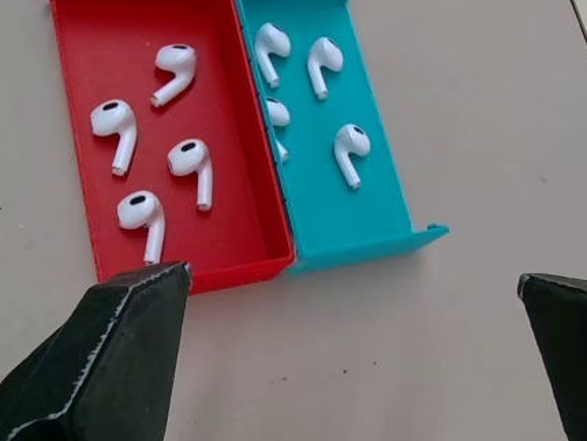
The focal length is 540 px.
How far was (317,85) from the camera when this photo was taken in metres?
0.27

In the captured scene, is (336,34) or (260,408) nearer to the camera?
(260,408)

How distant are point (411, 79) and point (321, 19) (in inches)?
2.26

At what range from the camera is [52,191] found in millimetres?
223

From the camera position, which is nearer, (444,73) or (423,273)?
(423,273)

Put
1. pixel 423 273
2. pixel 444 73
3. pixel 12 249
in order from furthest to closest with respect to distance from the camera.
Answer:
pixel 444 73
pixel 423 273
pixel 12 249

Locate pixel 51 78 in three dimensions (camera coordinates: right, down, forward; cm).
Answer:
(-10.4, -6.1, 23.9)

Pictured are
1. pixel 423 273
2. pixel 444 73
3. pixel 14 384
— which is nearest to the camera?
pixel 14 384

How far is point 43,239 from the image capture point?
0.709 feet

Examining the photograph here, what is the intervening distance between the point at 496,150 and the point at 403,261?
92 millimetres

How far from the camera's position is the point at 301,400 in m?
0.22

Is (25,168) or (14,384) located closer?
(14,384)

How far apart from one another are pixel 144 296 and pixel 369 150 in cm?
20.3

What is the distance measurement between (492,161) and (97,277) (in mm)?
207

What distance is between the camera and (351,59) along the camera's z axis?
0.28 meters

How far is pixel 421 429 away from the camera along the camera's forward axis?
22.8 centimetres

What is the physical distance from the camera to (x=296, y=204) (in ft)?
0.81

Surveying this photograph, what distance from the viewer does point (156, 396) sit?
83mm

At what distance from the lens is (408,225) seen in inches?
10.16

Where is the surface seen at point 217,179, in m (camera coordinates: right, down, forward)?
(-0.033, -0.018, 0.240)

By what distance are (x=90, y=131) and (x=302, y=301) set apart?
0.12 meters

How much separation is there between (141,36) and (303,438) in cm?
19.2

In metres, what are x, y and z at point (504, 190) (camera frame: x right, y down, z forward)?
(0.114, -0.016, 0.286)
